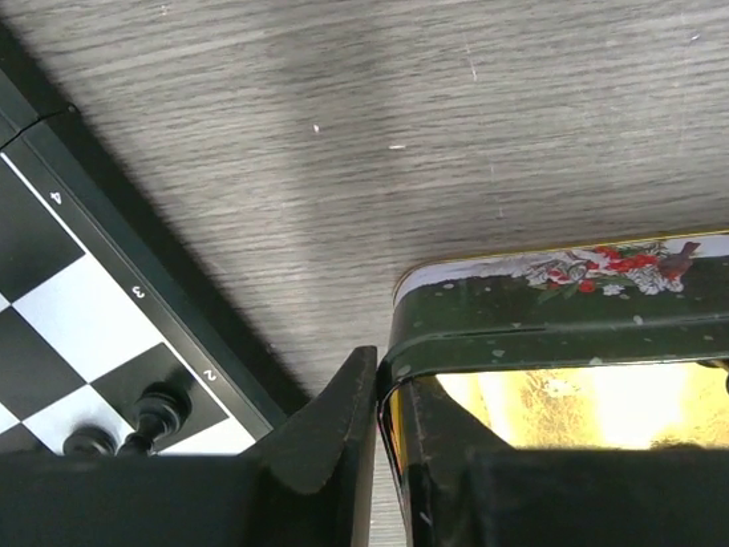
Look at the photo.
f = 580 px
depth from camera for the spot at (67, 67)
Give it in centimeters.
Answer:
around 15cm
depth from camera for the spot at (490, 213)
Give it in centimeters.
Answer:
around 16cm
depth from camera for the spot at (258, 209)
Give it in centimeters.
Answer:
around 17cm
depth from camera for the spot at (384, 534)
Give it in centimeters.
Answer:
around 21cm
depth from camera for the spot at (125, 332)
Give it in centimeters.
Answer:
around 17cm
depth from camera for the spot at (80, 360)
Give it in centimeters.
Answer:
around 17cm
